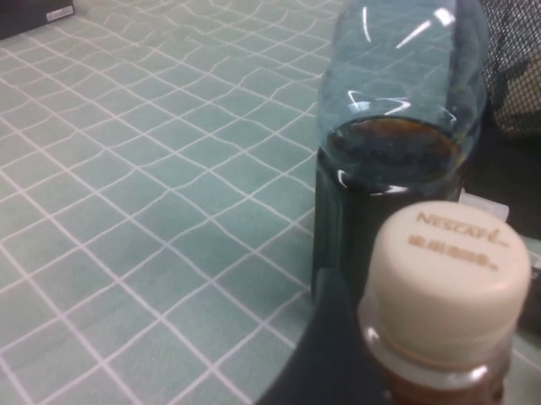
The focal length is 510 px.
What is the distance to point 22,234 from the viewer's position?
0.322 m

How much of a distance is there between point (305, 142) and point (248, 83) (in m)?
0.116

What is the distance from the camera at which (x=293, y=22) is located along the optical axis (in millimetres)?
605

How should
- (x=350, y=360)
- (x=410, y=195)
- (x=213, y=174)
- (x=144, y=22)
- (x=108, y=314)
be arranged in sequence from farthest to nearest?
(x=144, y=22) → (x=213, y=174) → (x=108, y=314) → (x=410, y=195) → (x=350, y=360)

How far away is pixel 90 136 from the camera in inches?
16.24

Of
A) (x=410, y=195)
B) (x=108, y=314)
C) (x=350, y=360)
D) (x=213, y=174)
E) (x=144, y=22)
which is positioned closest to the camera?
(x=350, y=360)

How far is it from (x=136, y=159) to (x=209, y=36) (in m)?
0.251

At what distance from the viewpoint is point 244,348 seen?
256mm

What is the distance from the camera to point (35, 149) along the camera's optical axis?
0.398 m

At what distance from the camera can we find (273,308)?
0.903ft

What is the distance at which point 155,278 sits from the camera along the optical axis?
292mm

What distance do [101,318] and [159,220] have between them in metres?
0.080

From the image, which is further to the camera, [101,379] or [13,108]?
[13,108]

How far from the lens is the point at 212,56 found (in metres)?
0.532

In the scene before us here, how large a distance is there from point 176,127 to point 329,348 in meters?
0.362

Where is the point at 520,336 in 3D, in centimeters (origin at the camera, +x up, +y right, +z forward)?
(-6.3, 12.8, 26.3)

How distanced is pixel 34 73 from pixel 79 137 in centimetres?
14.7

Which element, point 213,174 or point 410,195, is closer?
point 410,195

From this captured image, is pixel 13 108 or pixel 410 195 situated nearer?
pixel 410 195

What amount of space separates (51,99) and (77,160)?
0.369 feet

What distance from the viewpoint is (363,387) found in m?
0.069

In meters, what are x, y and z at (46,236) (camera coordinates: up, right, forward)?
(-0.014, -0.138, 0.320)

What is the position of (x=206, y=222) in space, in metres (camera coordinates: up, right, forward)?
(-0.006, -0.040, 0.328)
